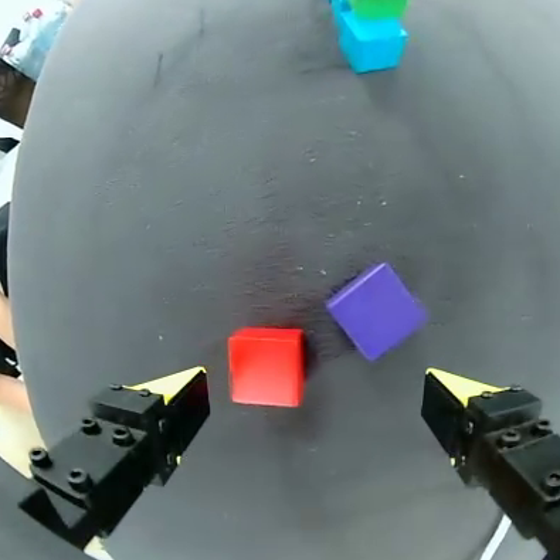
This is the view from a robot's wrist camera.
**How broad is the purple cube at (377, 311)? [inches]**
The purple cube at (377, 311): about 1.2 in.

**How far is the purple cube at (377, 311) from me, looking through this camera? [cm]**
Its depth is about 11.9 cm.

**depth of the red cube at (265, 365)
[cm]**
About 12.1 cm from the camera.

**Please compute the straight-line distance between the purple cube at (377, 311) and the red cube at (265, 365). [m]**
I'd say 0.052 m.

